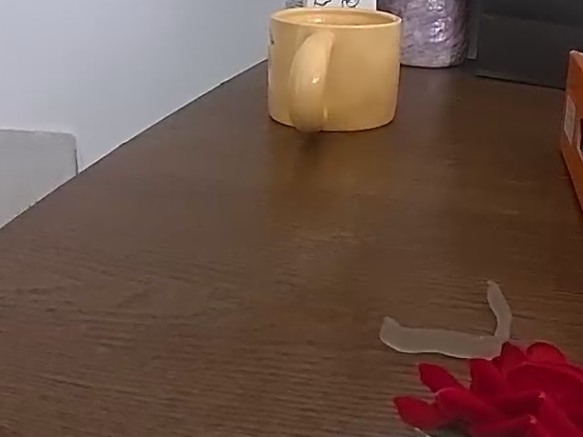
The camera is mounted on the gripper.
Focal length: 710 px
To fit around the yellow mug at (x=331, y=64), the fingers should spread 3.6 inches.
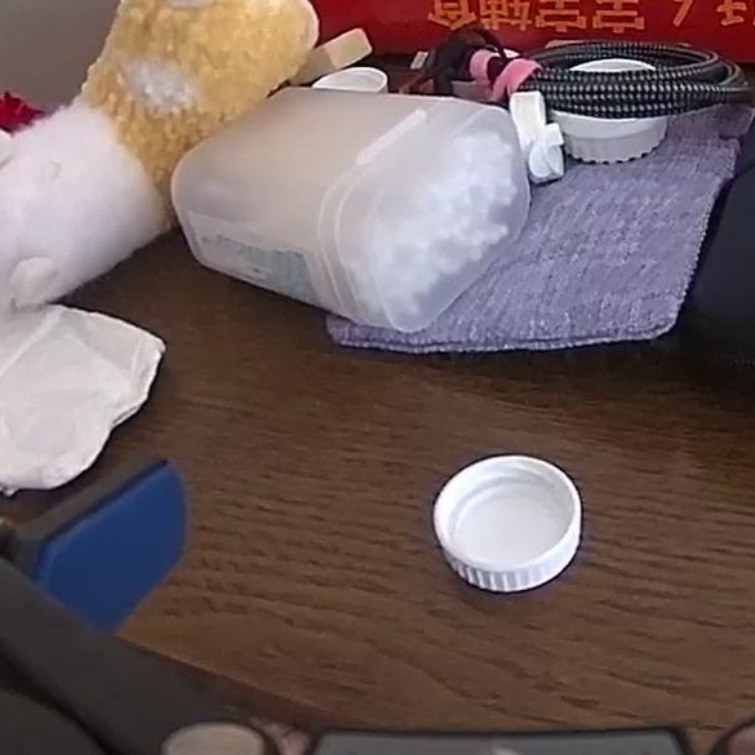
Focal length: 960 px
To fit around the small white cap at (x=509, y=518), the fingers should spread 1.2 inches.
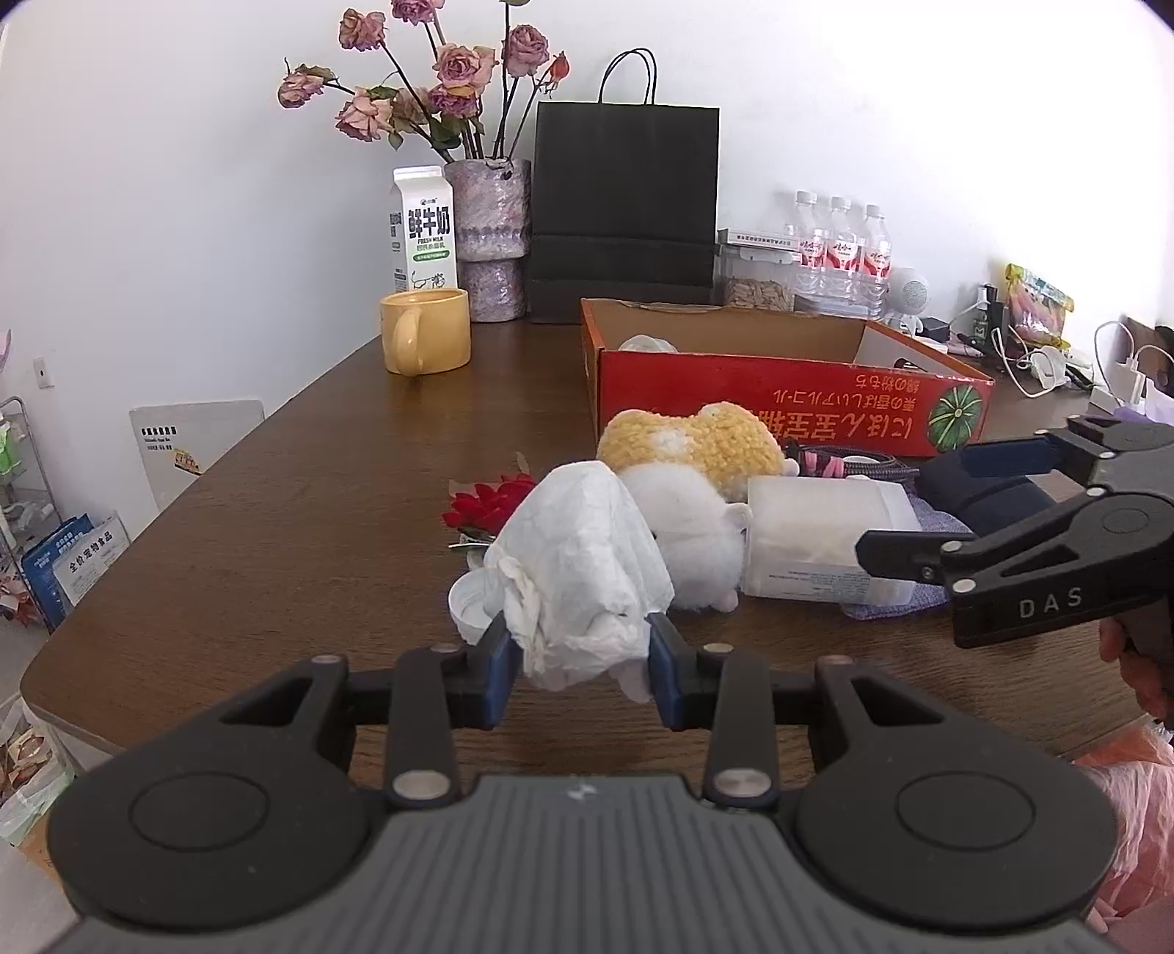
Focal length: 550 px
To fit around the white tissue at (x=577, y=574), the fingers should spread 2.0 inches.
